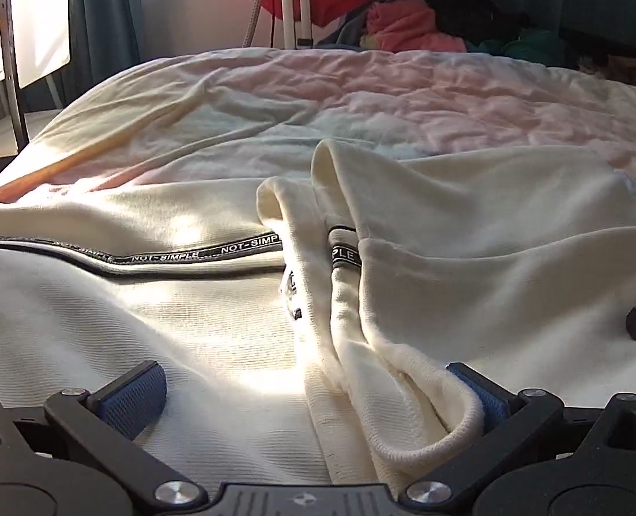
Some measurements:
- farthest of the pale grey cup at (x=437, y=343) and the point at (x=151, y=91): Not visible.
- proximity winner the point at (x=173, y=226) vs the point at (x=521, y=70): The point at (x=173, y=226).
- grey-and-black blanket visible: No.
